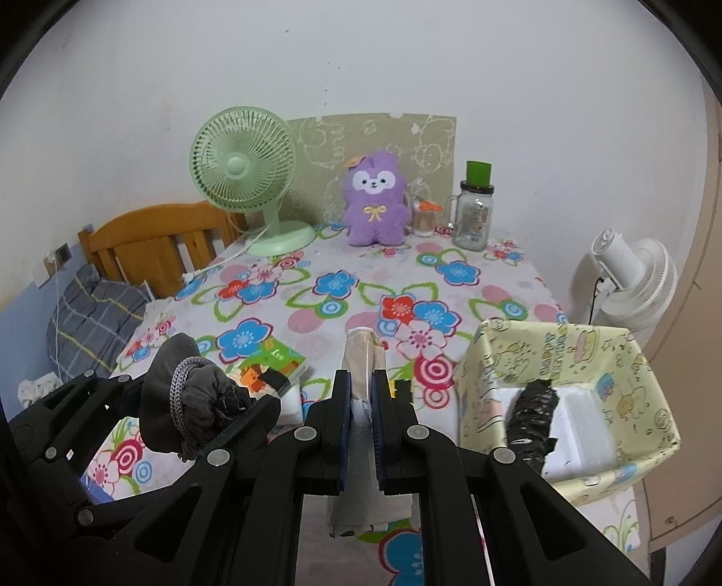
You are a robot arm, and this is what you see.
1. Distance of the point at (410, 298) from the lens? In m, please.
0.424 meters or so.
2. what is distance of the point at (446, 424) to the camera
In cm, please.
25.4 centimeters or so.
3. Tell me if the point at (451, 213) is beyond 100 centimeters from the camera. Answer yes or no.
no
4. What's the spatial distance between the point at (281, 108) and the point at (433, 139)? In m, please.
Close to 0.376 meters.
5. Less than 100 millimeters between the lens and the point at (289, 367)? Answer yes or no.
no
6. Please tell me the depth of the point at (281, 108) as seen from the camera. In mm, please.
About 530 millimeters.
